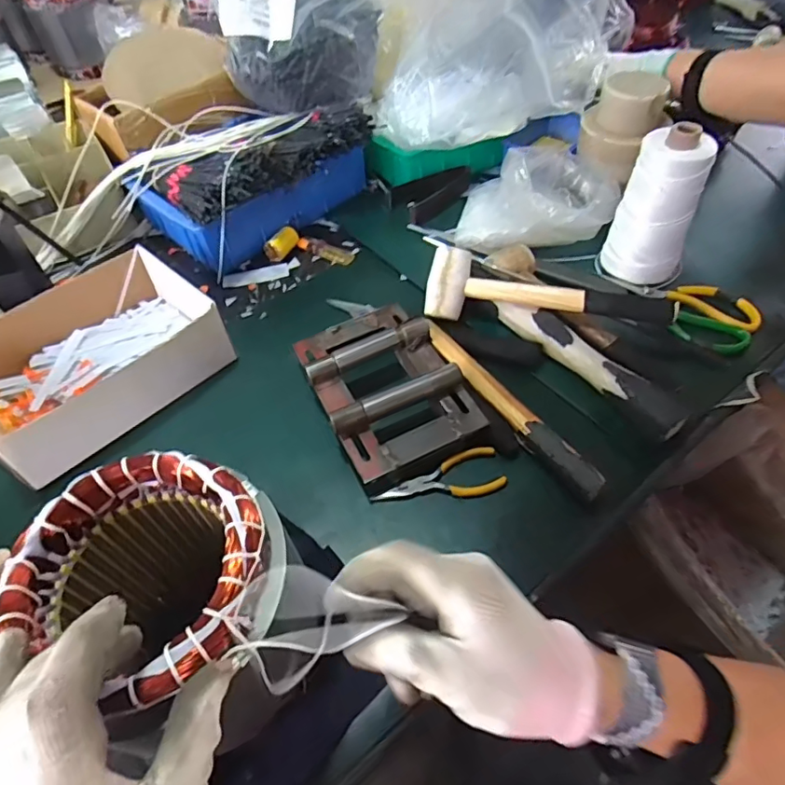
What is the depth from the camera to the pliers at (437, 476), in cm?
49.7
